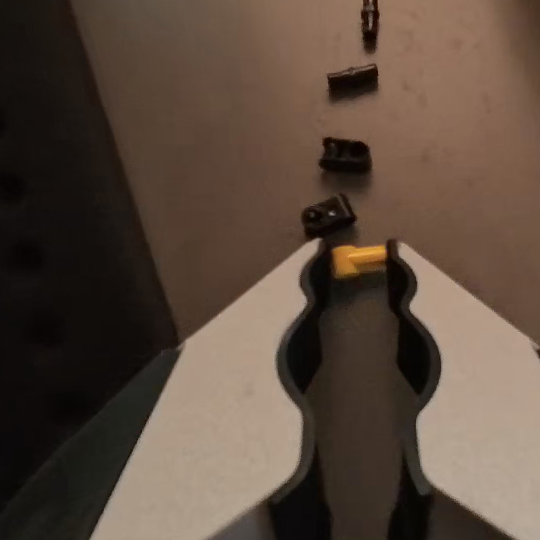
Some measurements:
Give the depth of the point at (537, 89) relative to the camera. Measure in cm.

It's 15.6 centimetres away.

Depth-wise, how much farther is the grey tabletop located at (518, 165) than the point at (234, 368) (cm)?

I'd say 5.8 centimetres.

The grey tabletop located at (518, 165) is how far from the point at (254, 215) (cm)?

8.3 centimetres or so.

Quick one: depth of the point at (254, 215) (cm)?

Looks like 16.7 centimetres.

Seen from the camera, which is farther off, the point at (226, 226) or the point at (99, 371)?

The point at (226, 226) is further away.

